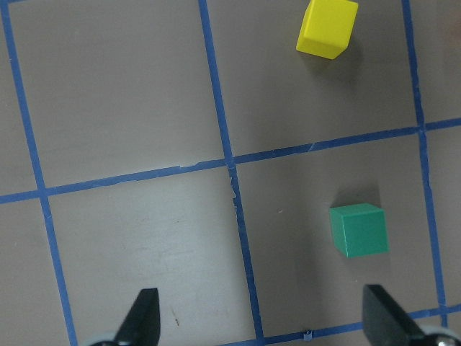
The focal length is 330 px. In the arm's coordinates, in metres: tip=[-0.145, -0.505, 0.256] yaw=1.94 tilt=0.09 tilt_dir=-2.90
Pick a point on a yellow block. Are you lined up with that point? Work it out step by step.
Yellow block: at (328, 19)
Where the gripper would land: (242, 214)
Offset right in the picture ≈ 0.095 m
Offset up in the picture ≈ 0.215 m
Picture right, in the arm's axes = (cos(yaw), sin(yaw)) = (cos(1.94), sin(1.94)) = (-0.361, 0.933)
Picture up, in the arm's axes = (-sin(yaw), cos(yaw)) = (-0.933, -0.361)
Move = offset right × picture right + offset up × picture up = 0.095 × (-0.361, 0.933) + 0.215 × (-0.933, -0.361) = (-0.235, 0.011) m
New position = tip + move = (-0.145, -0.505) + (-0.235, 0.011) = (-0.380, -0.494) m
Length of the move = √((-0.235)² + 0.011²) = 0.235 m
Lined up (within 0.02 m)? 0.235 ≥ 0.02, so no
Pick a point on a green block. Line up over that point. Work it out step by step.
Green block: at (359, 231)
Where the gripper would land: (242, 214)
Offset right in the picture ≈ 0.127 m
Offset up in the picture ≈ -0.013 m
Picture right, in the arm's axes = (cos(yaw), sin(yaw)) = (cos(1.94), sin(1.94)) = (-0.361, 0.933)
Picture up, in the arm's axes = (-sin(yaw), cos(yaw)) = (-0.933, -0.361)
Move = offset right × picture right + offset up × picture up = 0.127 × (-0.361, 0.933) + (-0.013) × (-0.933, -0.361) = (-0.034, 0.123) m
New position = tip + move = (-0.145, -0.505) + (-0.034, 0.123) = (-0.179, -0.382) m
Length of the move = √((-0.034)² + 0.123²) = 0.128 m
Lined up before moving (within 0.02 m)? 0.128 ≥ 0.02, so no
